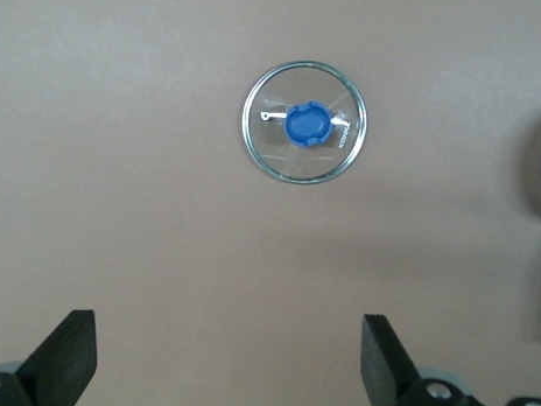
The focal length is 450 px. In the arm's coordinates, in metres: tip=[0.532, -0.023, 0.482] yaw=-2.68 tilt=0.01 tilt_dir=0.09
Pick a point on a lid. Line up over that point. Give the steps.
Lid: pixel (304, 111)
Going straight down, the gripper lands at: (254, 184)
Offset right in the image ≈ 0.067 m
Offset up in the image ≈ 0.099 m
Image right, in the arm's axes = (cos(yaw), sin(yaw)) = (cos(-2.68), sin(-2.68)) = (-0.895, -0.445)
Image up, in the arm's axes = (-sin(yaw), cos(yaw)) = (0.445, -0.895)
Move = offset right · image right + offset up · image up = 0.067 · (-0.895, -0.445) + 0.099 · (0.445, -0.895) = (-0.016, -0.118) m
Target = tip + move = (0.532, -0.023) + (-0.016, -0.118) = (0.516, -0.141) m
Length of the move = √((-0.016)² + (-0.118)²) = 0.119 m
Lined up already (within 0.02 m)? 0.119 ≥ 0.02, so no
